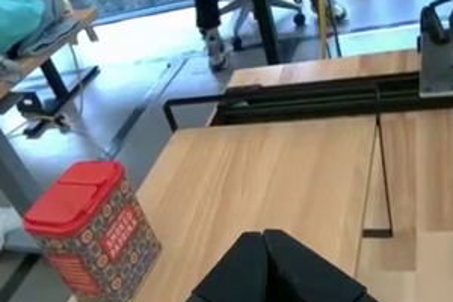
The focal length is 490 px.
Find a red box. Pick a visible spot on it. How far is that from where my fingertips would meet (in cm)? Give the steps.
Where the fingertips would meet: pixel (254, 262), depth ≈ 11.0 cm
Red box: pixel (92, 234), depth ≈ 30.3 cm
Ahead = object depth − fingertip depth = 30.3 − 11.0 = 19.3 cm
Right of the fingertips ≈ -8.2 cm
Down from the fingertips ≈ 1.7 cm
Distance = √(ahead² + right² + down²) = √(19.3² + (-8.2)² + 1.7²) = 21.0 cm
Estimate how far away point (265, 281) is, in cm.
8.3
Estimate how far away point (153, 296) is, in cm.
33.4
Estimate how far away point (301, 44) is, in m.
2.690
